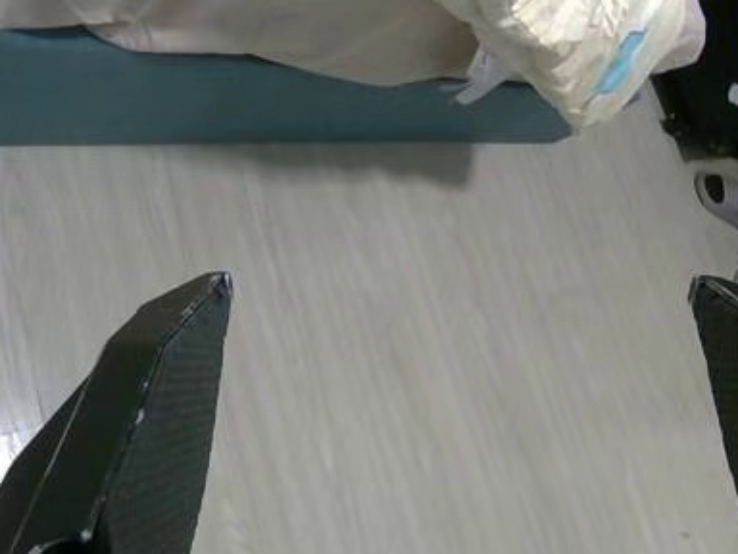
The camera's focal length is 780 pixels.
* **the point at (433, 320) or the point at (343, 522) in front:** The point at (343, 522)
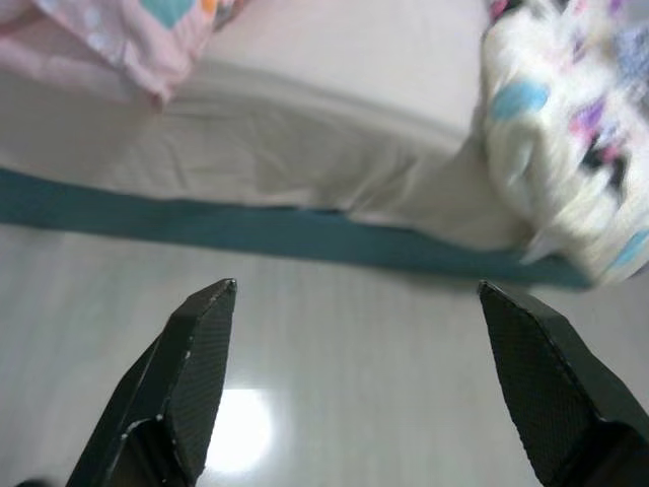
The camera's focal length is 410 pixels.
* **the point at (156, 468) or the point at (329, 174) in front:** The point at (156, 468)
